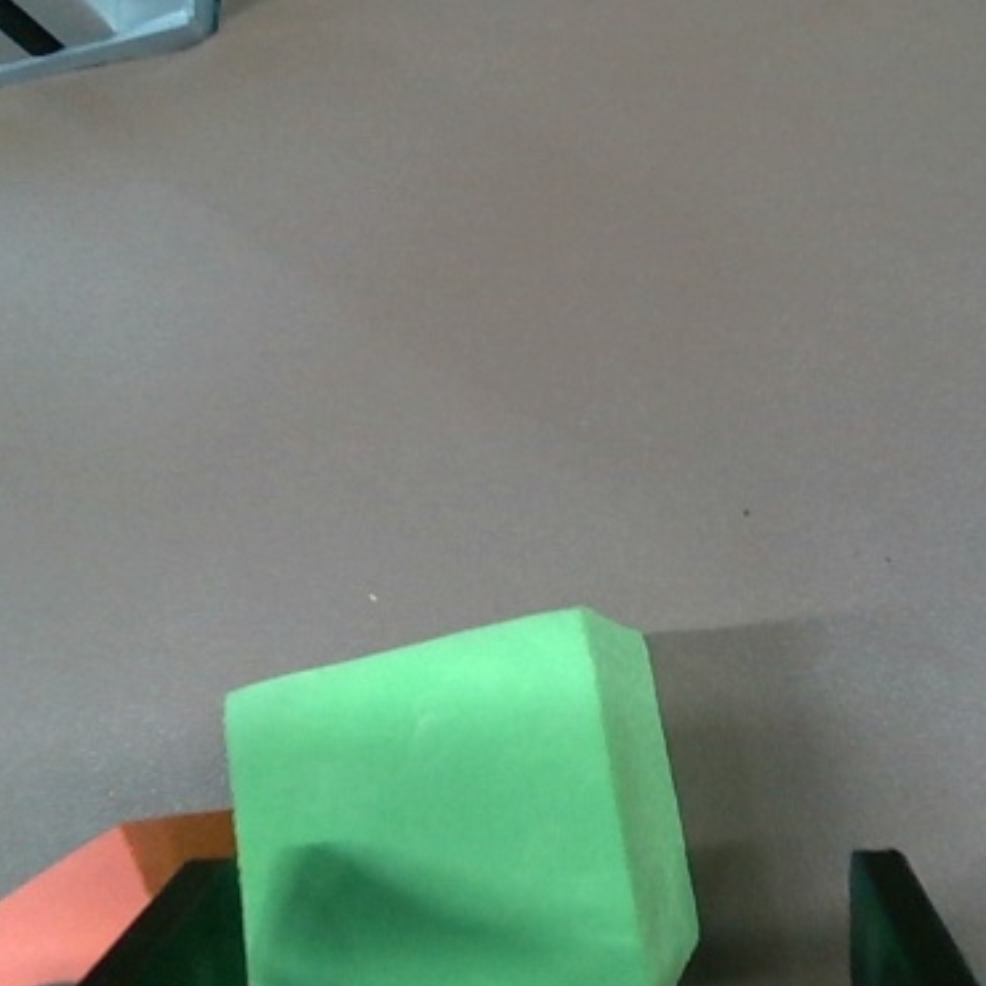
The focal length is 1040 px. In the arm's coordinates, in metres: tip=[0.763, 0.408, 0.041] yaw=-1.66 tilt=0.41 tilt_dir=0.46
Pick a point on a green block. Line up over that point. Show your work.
Green block: at (457, 851)
Spot straight below the gripper: (548, 870)
Error right in the picture ≈ -0.008 m
Error up in the picture ≈ 0.004 m
Picture right, in the arm's axes = (cos(yaw), sin(yaw)) = (cos(-1.66), sin(-1.66)) = (-0.089, -0.996)
Picture up, in the arm's axes = (-sin(yaw), cos(yaw)) = (0.996, -0.089)
Move = error right · picture right + error up · picture up = -0.008 · (-0.089, -0.996) + 0.004 · (0.996, -0.089) = (0.005, 0.008) m
Target = tip + move = (0.763, 0.408) + (0.005, 0.008) = (0.768, 0.416) m
Length of the move = √(0.005² + 0.008²) = 0.009 m
Lined up already (within 0.02 m)? 0.009 < 0.02, so yes
